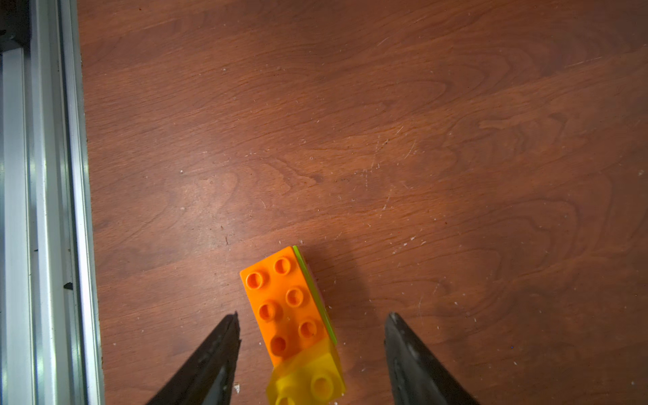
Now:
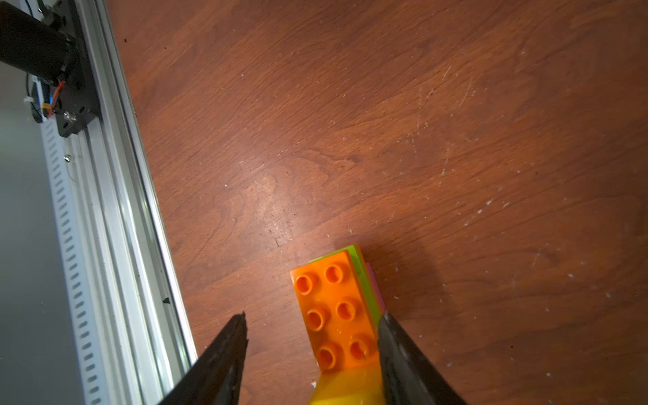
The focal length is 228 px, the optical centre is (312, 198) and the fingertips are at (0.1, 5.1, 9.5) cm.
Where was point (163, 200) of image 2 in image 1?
[97, 169]
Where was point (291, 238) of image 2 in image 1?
[242, 238]
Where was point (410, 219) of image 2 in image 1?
[353, 241]
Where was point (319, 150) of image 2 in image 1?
[286, 162]
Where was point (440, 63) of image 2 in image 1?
[396, 121]
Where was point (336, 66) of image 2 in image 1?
[315, 94]
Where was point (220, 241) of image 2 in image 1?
[161, 227]
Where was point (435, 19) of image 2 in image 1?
[398, 87]
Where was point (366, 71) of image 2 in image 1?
[340, 107]
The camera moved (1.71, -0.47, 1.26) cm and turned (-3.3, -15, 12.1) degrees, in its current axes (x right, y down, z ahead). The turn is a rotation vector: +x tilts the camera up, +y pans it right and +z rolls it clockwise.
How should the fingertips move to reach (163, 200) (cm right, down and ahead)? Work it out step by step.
In image 1: (97, 169)
Lens distortion: small
Corrected for the turn = (97, 169) rotated by (3.3, 15, -12.1) degrees = (186, 194)
Shift in x = 186 - 163 = 23 px
Pixels from centre = 186 - 312 = -126 px
Depth = (focal length * move right - pixels from centre * move ahead) / shift = (228 * 1.71 - (-126) * 1.26) / 23 = (389.88 - (-158.76)) / 23 = 548.64 / 23 = 23.9 cm
Right of the camera = (x - centre x) * depth / focal length = (163 - 312) * 23.9 / 228 = -15.6 cm
Down from the camera = (y - centre y) * depth / focal length = (200 - 198) * 23.9 / 228 = 0.2 cm
Offset = (right, down, depth) - fingertips = (-15.6, 0.2, 23.9) - (0.1, 5.1, 9.5) = (-15.7, -4.9, 14.4) cm
Is that point where the fingertips would close? no
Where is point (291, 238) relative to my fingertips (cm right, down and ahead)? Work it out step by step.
In image 1: (242, 238)
Lens distortion: small
Corrected for the turn = (242, 238) rotated by (3.3, 15, -12.1) degrees = (312, 230)
Shift in x = 312 - 291 = 21 px
Pixels from centre = 312 - 312 = 0 px
Depth = (focal length * move right - pixels from centre * move ahead) / shift = (228 * 1.71 - 0 * 1.26) / 21 = (389.88 - 0) / 21 = 389.88 / 21 = 18.6 cm
Right of the camera ≈ -1.8 cm
Down from the camera ≈ 3.0 cm
Offset = (right, down, depth) - fingertips = (-1.8, 3.0, 18.6) - (0.1, 5.1, 9.5) = (-1.9, -2.1, 9.1) cm
Is that point where the fingertips would close? no
